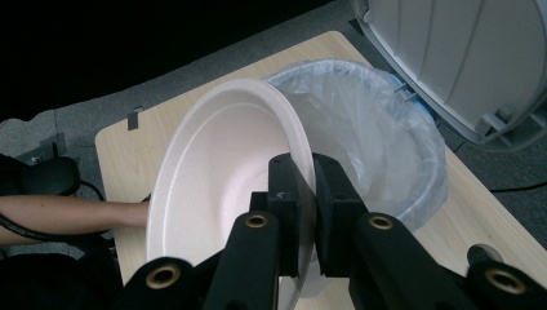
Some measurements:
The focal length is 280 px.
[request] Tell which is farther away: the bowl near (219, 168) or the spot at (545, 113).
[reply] the bowl near (219, 168)
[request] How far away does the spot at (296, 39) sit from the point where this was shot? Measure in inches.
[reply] 58.6 in
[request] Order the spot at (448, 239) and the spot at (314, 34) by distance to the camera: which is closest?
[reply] the spot at (448, 239)
